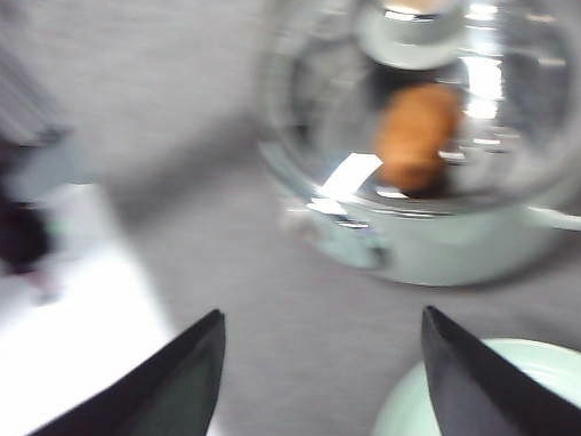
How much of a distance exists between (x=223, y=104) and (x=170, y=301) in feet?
0.726

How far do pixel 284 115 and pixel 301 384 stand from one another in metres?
0.207

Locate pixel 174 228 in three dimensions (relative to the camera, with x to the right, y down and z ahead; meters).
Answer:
(-0.111, 0.010, 0.503)

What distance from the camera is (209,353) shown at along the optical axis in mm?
109

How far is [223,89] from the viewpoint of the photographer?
57.3cm

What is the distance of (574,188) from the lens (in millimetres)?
309

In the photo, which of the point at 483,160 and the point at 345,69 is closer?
the point at 483,160

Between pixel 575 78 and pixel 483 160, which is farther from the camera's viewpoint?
pixel 483 160

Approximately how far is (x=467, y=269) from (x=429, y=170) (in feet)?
0.249

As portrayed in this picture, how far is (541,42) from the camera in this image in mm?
371

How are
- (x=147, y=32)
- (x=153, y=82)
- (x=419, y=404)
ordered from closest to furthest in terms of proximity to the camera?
(x=419, y=404) < (x=153, y=82) < (x=147, y=32)

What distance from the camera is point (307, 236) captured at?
1.245 feet

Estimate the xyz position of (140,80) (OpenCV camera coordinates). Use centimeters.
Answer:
(-17.3, -16.0, 60.9)

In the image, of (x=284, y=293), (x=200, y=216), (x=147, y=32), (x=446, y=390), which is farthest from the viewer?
(x=147, y=32)

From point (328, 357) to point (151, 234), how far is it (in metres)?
0.211

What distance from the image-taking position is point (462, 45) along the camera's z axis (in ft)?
1.018

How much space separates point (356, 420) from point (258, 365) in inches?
3.50

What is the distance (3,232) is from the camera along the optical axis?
0.472 meters

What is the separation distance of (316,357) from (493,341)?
0.444 feet

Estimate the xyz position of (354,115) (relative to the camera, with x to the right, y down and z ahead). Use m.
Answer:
(0.058, -0.094, 0.466)

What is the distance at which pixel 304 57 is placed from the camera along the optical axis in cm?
41.6

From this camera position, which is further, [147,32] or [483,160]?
[147,32]

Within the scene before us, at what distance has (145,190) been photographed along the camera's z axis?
53.2 centimetres
